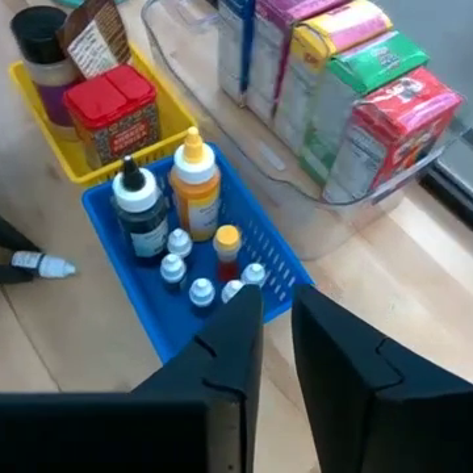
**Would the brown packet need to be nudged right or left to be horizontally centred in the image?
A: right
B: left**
A

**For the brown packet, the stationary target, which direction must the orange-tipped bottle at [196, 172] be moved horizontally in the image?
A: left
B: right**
A

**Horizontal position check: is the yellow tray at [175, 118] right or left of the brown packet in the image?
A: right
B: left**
A

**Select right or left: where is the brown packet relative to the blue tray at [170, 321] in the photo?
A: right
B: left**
B

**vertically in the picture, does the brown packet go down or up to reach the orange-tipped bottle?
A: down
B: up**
A

